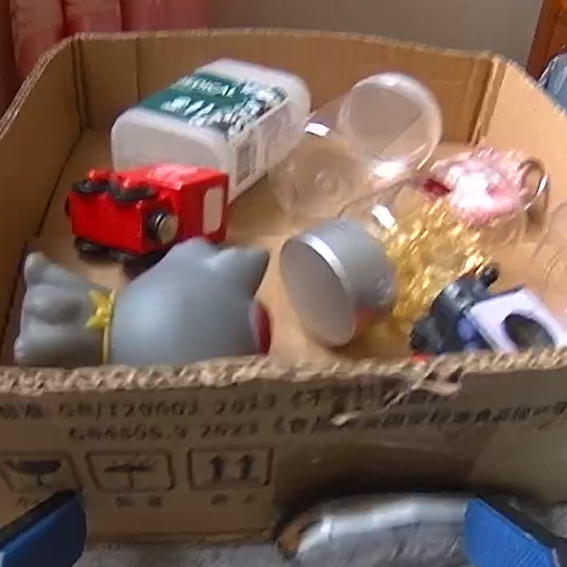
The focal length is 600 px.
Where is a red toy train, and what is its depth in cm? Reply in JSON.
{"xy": [132, 215], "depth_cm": 20.5}
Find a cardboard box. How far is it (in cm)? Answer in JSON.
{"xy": [204, 450], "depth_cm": 13.4}
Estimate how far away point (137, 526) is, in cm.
16.2
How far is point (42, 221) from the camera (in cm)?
25.2
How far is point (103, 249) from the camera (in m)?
0.220
